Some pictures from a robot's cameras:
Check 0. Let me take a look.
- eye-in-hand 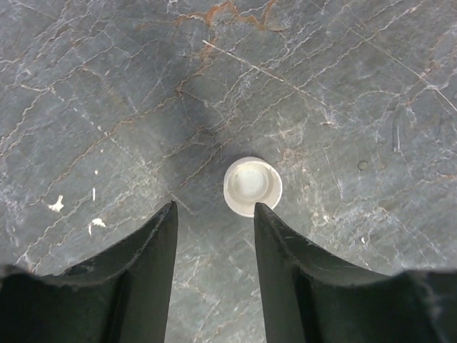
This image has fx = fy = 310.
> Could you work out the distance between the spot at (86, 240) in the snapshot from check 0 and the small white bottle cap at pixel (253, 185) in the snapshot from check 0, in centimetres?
10.3 cm
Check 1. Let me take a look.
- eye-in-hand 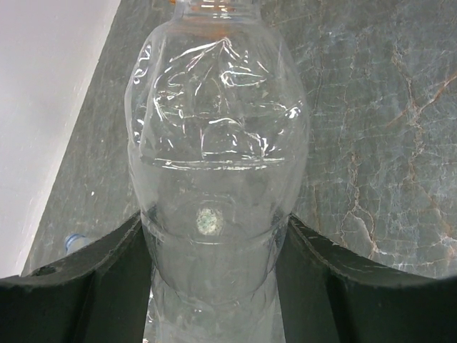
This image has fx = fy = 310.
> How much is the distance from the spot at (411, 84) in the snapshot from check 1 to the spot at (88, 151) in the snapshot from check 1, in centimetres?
51.7 cm
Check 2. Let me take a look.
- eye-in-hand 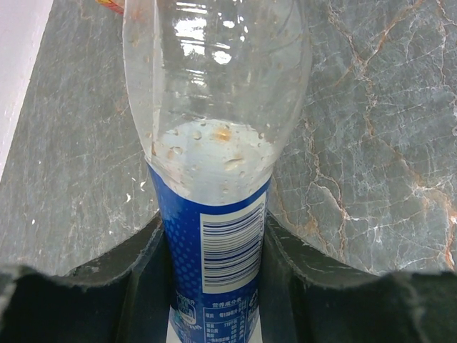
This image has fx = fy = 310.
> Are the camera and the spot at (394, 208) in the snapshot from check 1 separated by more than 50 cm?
no
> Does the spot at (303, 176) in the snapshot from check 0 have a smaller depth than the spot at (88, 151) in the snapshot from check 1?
yes
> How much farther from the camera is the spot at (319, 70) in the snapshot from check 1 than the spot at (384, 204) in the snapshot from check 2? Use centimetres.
12.2 cm
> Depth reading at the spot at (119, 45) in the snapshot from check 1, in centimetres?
62.3 cm
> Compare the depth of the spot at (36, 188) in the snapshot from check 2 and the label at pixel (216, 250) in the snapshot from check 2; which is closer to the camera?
the label at pixel (216, 250) in the snapshot from check 2
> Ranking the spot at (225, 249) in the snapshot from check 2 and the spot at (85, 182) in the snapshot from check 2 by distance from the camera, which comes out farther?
the spot at (85, 182) in the snapshot from check 2
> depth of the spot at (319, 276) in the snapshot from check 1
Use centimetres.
7.9 cm
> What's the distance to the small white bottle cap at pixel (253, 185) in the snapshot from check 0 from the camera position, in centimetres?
17.1 cm
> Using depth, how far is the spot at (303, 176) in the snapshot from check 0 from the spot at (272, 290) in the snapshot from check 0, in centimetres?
9.5 cm
